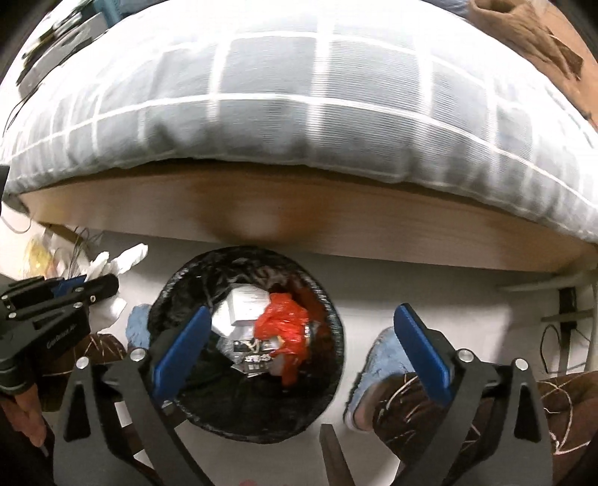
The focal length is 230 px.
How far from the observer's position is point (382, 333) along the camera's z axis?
0.49 metres

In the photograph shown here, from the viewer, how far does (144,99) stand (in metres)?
0.09

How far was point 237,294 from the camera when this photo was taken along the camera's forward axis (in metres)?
0.38

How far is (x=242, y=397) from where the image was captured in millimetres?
328

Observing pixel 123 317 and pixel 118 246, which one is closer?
pixel 123 317

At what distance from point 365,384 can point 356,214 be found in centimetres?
42.6

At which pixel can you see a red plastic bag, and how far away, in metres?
(279, 326), 0.373 metres

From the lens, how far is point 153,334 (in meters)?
0.26

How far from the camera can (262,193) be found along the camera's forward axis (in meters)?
0.18

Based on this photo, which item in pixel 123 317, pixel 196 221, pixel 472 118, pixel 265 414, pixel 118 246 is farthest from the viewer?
pixel 118 246

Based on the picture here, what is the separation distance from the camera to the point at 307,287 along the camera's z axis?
30.4cm

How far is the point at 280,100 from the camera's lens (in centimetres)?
8.8

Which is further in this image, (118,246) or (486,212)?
(118,246)

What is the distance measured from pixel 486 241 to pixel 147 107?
1.088ft

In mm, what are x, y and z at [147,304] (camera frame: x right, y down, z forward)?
(-431, 165, 509)

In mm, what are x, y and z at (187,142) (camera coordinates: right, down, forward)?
(-62, -53, 102)

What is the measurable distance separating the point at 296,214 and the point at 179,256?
1.633ft

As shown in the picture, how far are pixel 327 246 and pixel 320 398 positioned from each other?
0.20m
